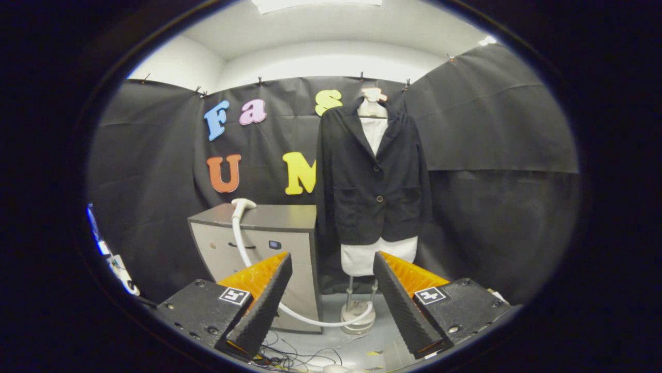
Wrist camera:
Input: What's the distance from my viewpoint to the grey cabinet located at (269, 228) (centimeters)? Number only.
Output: 48.7
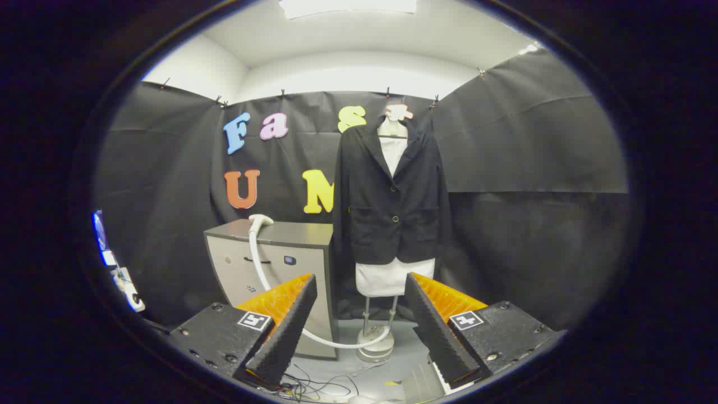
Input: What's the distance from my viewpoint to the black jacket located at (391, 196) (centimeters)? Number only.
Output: 64.8
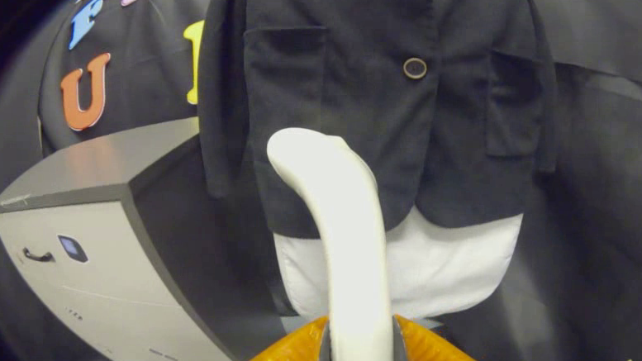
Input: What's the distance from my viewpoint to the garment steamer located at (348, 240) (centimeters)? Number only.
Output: 12.5
